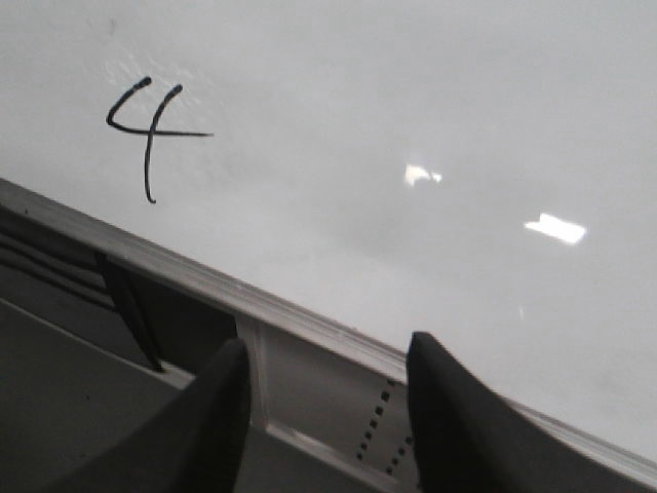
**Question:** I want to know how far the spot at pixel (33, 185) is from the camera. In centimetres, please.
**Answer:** about 36.3 centimeters

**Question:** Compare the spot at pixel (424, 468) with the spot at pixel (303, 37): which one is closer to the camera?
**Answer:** the spot at pixel (424, 468)

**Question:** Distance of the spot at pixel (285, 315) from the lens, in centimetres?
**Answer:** about 32.8 centimeters

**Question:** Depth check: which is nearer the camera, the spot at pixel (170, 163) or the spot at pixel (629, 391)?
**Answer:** the spot at pixel (629, 391)

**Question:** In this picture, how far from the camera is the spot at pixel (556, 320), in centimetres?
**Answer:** about 28.5 centimeters

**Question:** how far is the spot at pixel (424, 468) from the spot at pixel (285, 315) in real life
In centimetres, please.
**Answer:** about 23.1 centimeters

